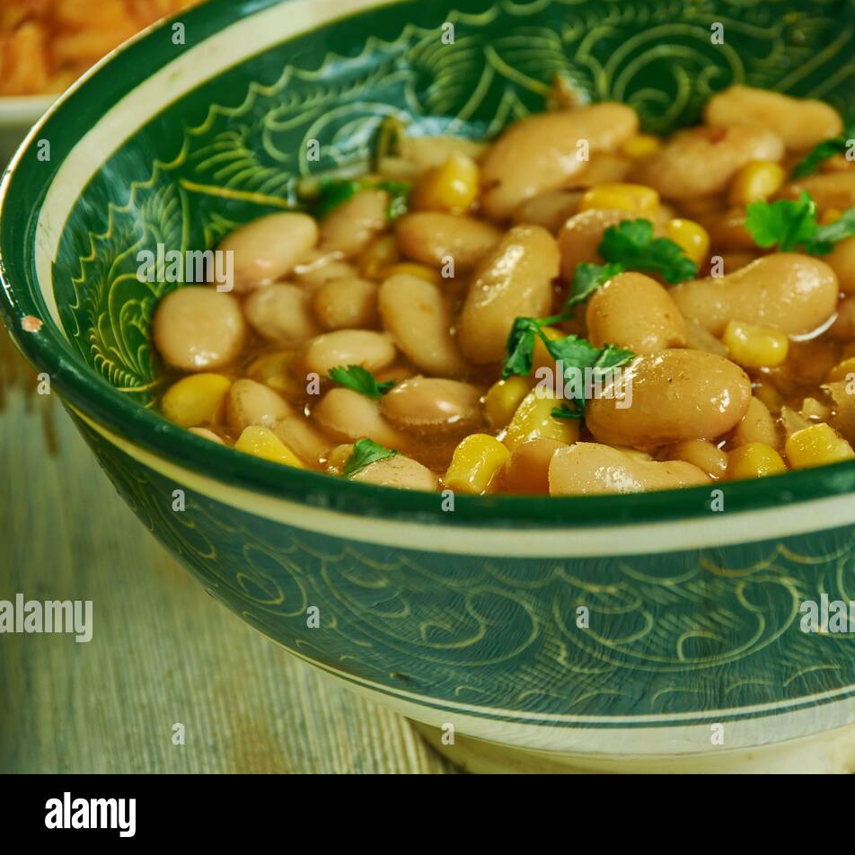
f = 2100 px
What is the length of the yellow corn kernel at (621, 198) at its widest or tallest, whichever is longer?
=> Approximately 1.3 cm
